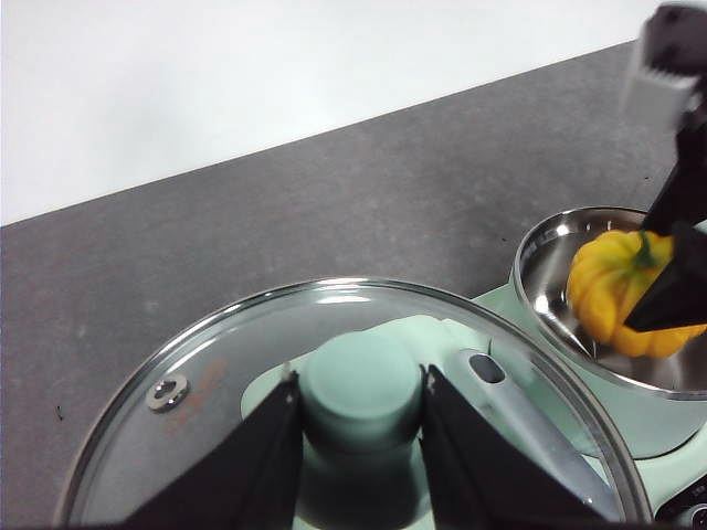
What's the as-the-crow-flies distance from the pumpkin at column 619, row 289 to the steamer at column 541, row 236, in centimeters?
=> 6.7 centimeters
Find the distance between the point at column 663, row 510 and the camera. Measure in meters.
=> 0.310 meters
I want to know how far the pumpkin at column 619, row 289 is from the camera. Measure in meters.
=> 0.305 meters
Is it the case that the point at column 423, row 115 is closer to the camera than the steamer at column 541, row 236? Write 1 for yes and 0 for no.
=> 0
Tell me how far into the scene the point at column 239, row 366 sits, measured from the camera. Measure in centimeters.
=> 17.1 centimeters
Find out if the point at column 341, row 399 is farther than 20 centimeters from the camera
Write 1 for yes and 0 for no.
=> 0
